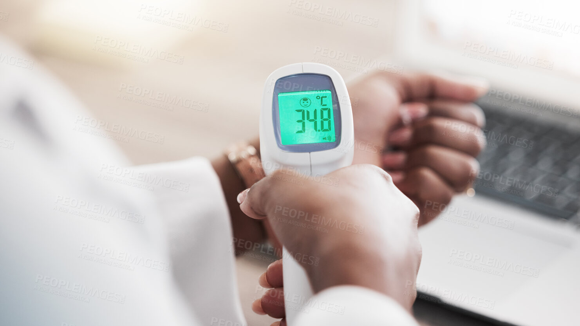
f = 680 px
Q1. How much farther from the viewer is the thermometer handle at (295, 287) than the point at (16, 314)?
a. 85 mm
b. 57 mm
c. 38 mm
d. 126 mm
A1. b. 57 mm

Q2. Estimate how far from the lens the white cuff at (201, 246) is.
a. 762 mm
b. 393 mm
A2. b. 393 mm

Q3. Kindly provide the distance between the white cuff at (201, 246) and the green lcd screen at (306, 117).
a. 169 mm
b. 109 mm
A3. b. 109 mm

